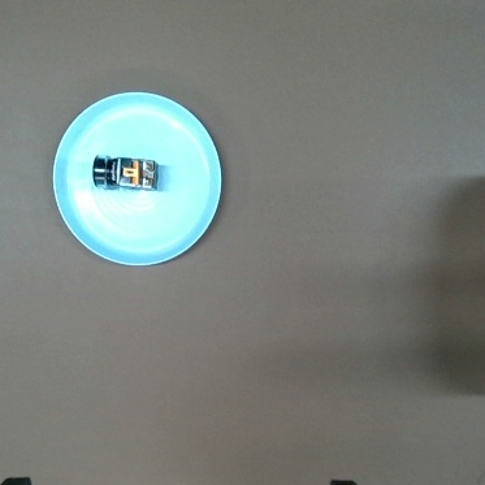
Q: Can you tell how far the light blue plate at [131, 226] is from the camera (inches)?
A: Approx. 23 in.
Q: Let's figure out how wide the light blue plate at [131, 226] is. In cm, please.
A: Approx. 18 cm.
